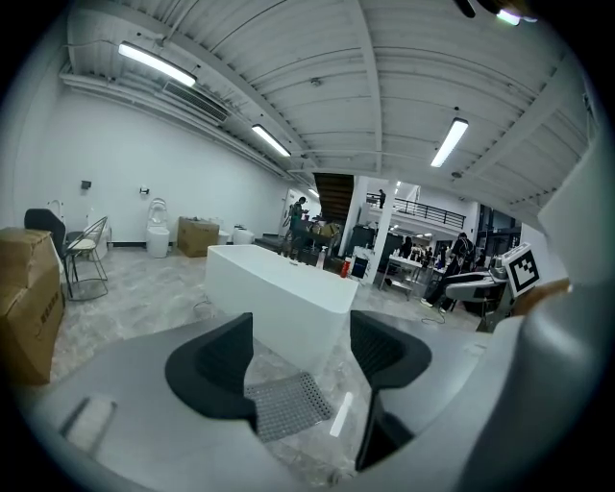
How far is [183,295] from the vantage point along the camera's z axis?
4.231 ft

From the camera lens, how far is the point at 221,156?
3.001 m

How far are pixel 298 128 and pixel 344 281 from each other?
307.9 cm

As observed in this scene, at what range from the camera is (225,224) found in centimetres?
368.9

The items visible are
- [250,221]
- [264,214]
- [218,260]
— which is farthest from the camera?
[264,214]

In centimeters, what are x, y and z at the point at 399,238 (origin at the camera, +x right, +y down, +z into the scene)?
(246.7, -14.3, 338.4)

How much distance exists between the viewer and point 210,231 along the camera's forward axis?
101.19 inches

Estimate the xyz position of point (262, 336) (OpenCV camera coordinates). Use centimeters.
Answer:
(-33.3, 75.1, 104.2)

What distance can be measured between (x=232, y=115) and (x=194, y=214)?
232.0 cm

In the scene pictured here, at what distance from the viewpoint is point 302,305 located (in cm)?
86.9

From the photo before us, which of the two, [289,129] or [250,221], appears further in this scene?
[250,221]

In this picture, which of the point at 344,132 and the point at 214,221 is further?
the point at 214,221

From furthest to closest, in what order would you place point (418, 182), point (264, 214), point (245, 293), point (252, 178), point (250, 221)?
point (264, 214)
point (250, 221)
point (252, 178)
point (418, 182)
point (245, 293)

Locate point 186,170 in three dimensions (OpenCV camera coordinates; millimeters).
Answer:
(-2491, -1574, 2409)

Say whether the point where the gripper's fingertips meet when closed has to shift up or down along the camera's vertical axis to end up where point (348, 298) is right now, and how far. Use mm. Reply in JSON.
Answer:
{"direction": "down", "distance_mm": 342}

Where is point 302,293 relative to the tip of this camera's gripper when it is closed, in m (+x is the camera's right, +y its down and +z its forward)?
(-0.020, 0.270, 0.815)

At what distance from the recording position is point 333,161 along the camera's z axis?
12.442ft

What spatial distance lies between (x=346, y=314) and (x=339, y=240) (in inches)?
137.39

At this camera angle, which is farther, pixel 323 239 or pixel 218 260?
pixel 323 239

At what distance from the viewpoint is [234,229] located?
3883mm

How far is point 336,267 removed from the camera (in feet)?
12.016

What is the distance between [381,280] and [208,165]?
511.4 centimetres

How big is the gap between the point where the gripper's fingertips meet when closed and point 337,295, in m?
0.991

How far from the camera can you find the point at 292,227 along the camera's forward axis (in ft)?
15.228

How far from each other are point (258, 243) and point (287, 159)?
2.829 meters

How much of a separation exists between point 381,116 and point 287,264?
2.613 meters

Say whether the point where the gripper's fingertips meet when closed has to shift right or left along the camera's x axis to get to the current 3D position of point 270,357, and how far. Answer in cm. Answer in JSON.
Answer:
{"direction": "left", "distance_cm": 26.1}
